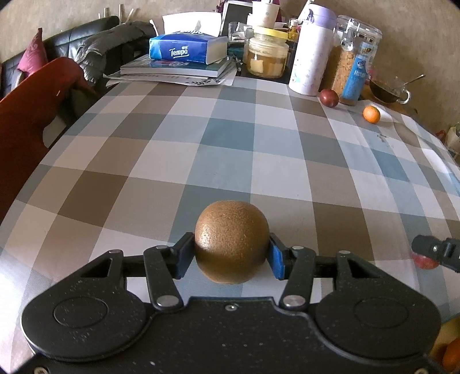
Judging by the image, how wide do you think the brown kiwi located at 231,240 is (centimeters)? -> About 4.4 cm.
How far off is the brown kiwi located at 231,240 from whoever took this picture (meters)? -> Roughly 0.117 m from the viewpoint.
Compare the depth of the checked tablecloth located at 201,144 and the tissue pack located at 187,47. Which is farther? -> I think the tissue pack.
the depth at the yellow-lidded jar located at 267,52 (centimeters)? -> About 37.9 cm from the camera.
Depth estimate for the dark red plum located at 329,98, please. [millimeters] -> I'd say 348 mm.
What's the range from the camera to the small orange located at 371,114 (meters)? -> Approximately 0.342 m.
